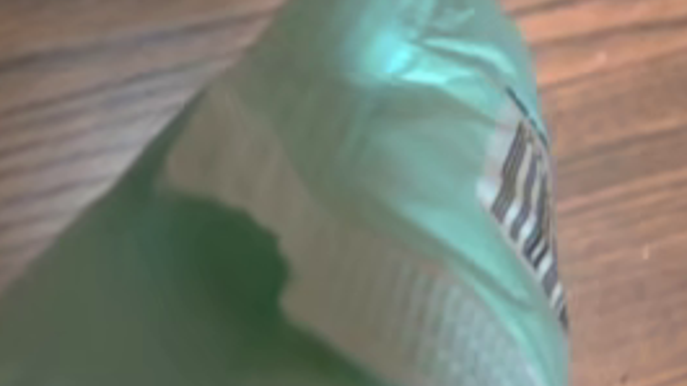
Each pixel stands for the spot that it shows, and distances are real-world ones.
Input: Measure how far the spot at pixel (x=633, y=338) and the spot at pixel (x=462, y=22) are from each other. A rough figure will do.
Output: 0.13 metres
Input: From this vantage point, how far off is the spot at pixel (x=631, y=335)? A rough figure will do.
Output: 0.24 metres
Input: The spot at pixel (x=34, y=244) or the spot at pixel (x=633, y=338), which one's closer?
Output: The spot at pixel (x=34, y=244)
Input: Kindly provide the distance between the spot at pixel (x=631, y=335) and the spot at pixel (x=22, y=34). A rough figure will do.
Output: 0.18 metres
